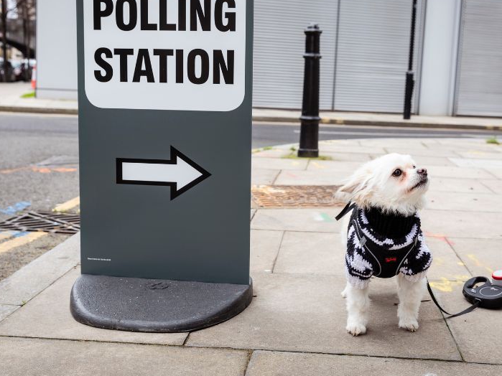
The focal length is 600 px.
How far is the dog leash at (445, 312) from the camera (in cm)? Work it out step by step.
Edges: (426, 285), (479, 306)
Real size ≈ 31.5 cm
Size in pixels = √((479 - 426)² + (306 - 285)²) = 57 px
Depth = focal length × real size / size in pixels = 600 × 31.5 / 57 = 331.6 cm
